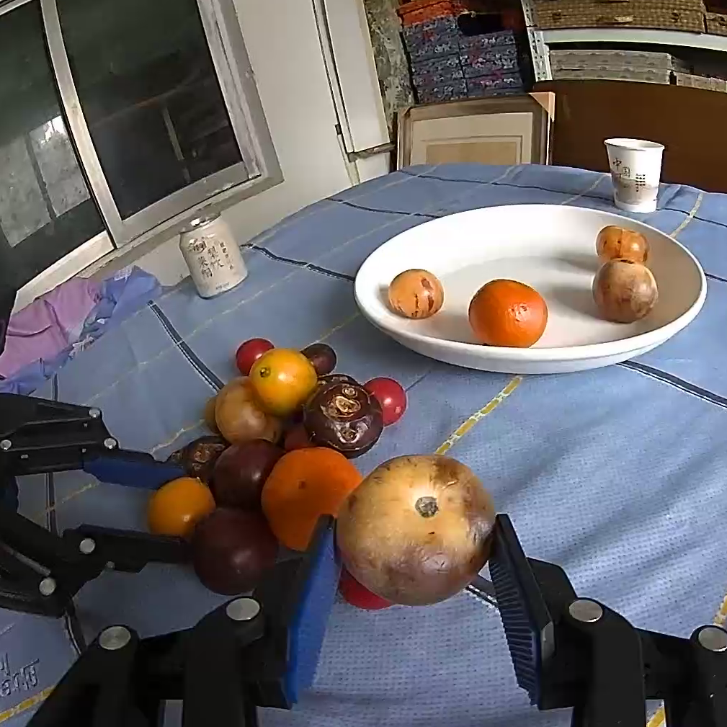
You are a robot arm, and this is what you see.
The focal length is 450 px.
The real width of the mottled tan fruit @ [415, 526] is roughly 39 mm.
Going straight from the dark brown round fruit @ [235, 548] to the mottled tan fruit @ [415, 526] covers 102 mm.
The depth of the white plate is 376 mm.
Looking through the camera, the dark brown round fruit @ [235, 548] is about 170 mm away.
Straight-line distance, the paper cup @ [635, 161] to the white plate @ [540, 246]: 192 mm.
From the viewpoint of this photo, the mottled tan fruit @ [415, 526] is 108 mm away.
